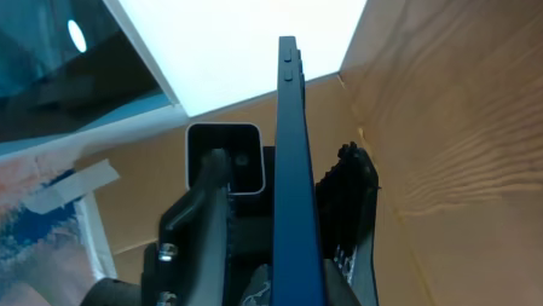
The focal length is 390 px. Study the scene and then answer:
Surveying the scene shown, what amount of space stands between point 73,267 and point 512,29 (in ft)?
2.488

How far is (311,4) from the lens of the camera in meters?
0.584

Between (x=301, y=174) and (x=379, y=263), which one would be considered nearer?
(x=301, y=174)

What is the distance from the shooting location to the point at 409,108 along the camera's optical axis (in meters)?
0.600

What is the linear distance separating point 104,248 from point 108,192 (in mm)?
108

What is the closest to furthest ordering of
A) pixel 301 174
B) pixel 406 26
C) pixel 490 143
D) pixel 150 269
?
pixel 301 174 < pixel 150 269 < pixel 490 143 < pixel 406 26

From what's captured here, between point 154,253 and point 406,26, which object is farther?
point 406,26

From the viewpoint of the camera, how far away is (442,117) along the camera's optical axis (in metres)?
0.516

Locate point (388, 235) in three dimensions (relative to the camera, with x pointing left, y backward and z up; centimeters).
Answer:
(-24.4, -80.9, -17.1)

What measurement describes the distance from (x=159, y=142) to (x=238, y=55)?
27.1 centimetres

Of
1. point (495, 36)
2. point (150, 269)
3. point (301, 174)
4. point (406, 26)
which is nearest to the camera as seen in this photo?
point (301, 174)

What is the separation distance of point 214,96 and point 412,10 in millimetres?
430

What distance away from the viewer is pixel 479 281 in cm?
55.4

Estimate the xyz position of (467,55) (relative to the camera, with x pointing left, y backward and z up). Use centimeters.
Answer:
(-21.5, -42.1, 10.8)

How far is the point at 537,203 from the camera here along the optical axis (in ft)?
1.270

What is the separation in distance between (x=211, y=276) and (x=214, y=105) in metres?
0.747

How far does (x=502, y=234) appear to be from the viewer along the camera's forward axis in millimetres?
465

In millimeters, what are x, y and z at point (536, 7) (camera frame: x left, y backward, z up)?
(-221, -315, 121)

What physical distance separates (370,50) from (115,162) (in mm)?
539

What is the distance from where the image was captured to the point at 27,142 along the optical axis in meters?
0.793

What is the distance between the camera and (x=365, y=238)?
12.6cm

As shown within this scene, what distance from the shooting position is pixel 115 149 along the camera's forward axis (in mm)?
805

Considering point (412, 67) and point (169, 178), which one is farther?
point (169, 178)
